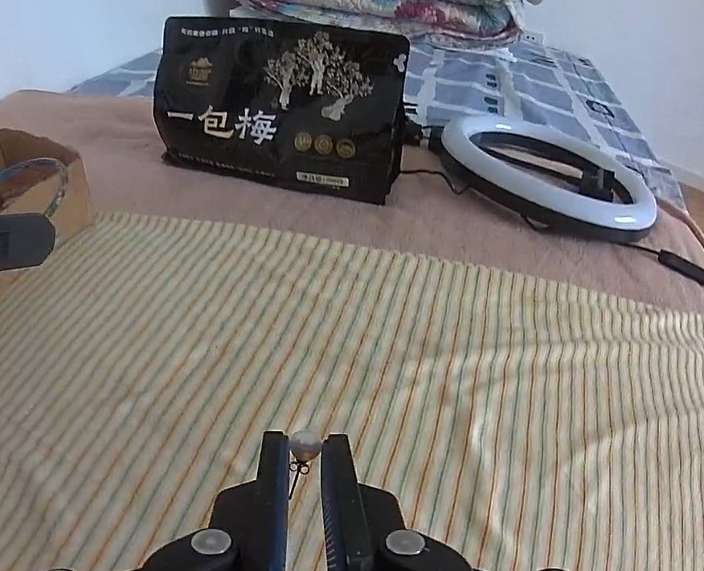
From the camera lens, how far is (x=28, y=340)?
0.270 meters

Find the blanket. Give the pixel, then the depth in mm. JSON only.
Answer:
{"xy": [452, 336], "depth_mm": 309}

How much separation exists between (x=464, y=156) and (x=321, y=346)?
26.3 cm

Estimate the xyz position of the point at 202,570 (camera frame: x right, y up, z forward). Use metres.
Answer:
(-0.021, -0.043, 0.062)

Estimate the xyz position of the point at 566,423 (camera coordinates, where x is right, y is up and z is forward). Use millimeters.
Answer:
(128, -79, 265)

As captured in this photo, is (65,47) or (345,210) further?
(65,47)

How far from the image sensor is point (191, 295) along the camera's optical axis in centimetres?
32.0

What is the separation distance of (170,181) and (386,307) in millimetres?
252

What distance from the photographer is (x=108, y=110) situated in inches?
22.64

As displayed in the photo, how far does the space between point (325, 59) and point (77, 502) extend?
0.371 metres

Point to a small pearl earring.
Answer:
[304, 443]

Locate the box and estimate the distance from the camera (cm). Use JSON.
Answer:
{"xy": [74, 191], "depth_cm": 34.3}

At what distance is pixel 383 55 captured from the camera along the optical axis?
0.375m

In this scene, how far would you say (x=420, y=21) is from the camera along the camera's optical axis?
1.008 meters

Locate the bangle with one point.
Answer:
[26,180]

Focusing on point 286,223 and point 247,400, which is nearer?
point 247,400

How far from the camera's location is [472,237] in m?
0.408

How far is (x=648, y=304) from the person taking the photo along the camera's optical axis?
1.170ft

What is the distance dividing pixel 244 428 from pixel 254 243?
0.162m

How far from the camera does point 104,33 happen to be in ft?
2.535

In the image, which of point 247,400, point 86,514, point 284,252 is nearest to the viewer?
point 86,514
